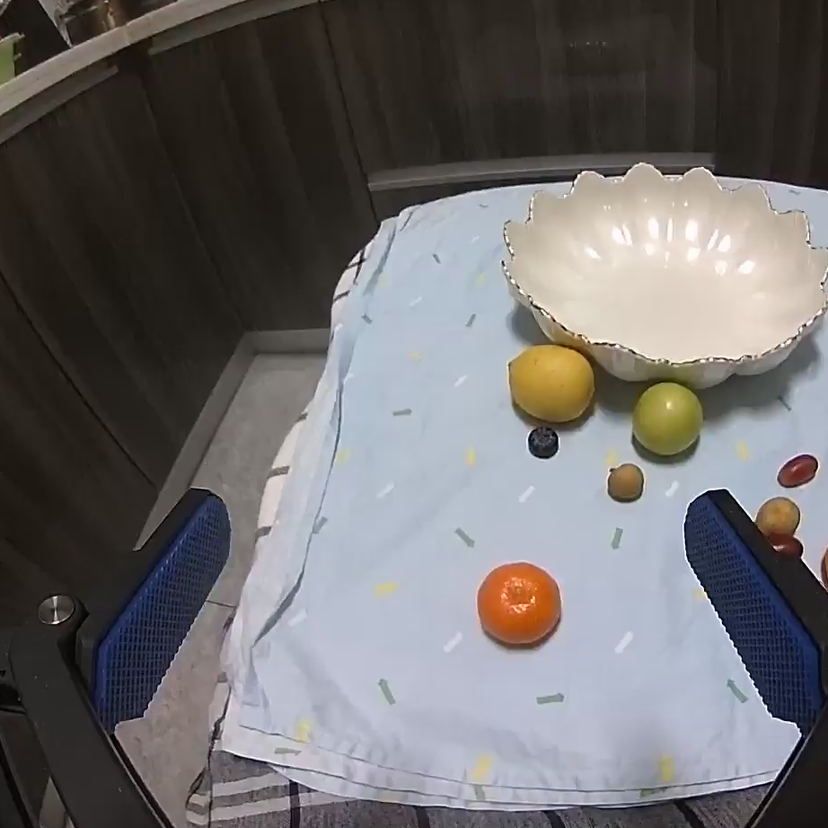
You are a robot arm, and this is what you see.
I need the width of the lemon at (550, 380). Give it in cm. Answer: 5.8
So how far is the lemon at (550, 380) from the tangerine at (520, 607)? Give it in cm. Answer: 15.6
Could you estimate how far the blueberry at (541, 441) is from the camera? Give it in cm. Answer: 37.0
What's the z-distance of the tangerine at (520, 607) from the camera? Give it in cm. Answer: 26.1
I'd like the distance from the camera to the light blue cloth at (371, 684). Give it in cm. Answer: 26.3
